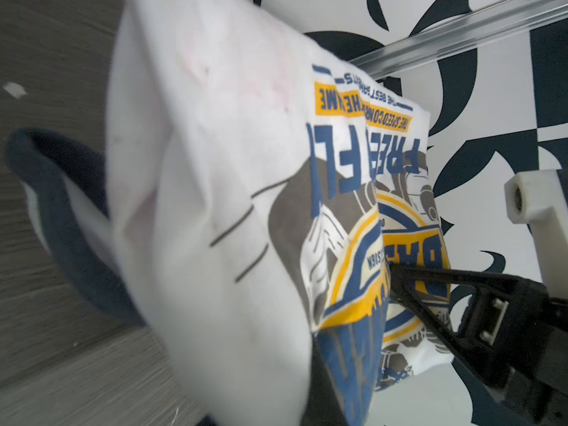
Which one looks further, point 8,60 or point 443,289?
point 443,289

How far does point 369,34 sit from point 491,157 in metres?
0.257

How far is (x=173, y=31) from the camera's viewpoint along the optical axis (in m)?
0.047

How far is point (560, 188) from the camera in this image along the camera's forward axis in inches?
6.78

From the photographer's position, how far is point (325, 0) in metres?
0.312

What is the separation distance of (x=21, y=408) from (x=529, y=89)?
1.947 ft

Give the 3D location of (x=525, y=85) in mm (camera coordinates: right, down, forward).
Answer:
(347, -172, 376)

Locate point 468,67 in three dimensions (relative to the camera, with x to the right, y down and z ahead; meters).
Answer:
(0.288, -0.213, 0.405)

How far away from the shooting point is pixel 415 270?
0.647ft

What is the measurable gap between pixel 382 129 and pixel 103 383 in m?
0.224

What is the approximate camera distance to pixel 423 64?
0.436 m

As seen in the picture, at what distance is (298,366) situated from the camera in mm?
59

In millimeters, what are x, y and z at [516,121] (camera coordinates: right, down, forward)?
(341, -126, 385)

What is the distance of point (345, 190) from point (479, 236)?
1.399ft

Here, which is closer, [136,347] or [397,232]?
[136,347]

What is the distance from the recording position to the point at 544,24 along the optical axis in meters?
0.353

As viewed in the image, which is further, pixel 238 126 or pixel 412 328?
pixel 412 328

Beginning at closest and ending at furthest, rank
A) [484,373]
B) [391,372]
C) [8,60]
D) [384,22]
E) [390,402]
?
1. [8,60]
2. [484,373]
3. [391,372]
4. [384,22]
5. [390,402]

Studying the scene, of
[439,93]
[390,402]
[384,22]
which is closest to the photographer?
[384,22]

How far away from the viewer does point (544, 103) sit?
1.207 feet

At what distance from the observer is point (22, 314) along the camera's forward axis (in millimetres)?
122

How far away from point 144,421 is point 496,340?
22.4 cm

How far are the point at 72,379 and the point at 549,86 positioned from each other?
0.589 metres
